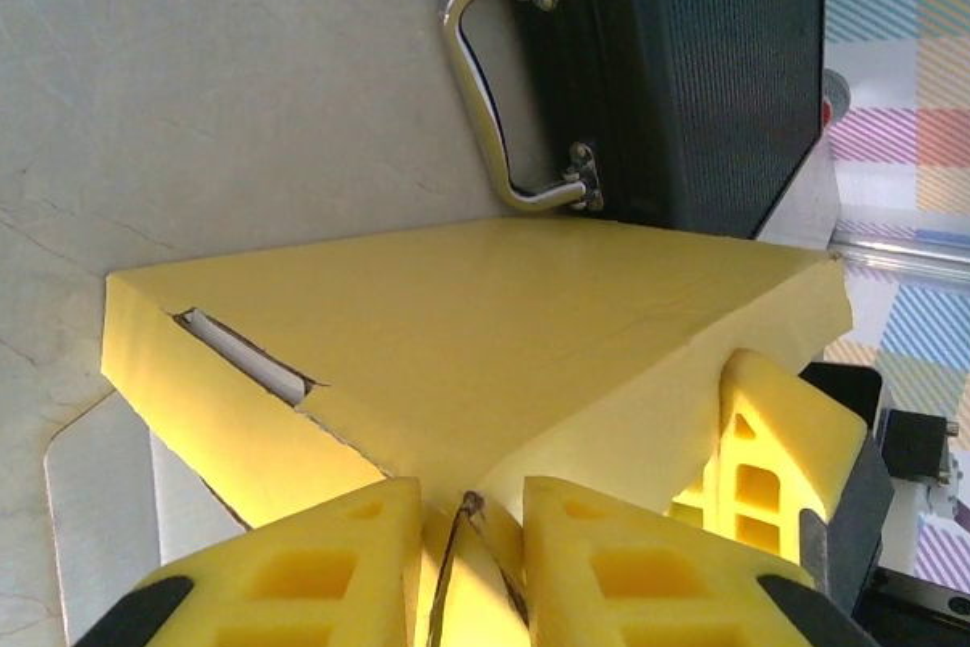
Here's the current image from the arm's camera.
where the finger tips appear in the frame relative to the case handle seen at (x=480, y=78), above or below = below
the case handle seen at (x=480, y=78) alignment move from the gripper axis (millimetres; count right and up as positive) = [5, 32]
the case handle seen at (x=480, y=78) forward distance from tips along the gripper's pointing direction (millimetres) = 188
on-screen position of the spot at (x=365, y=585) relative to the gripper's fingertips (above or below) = below
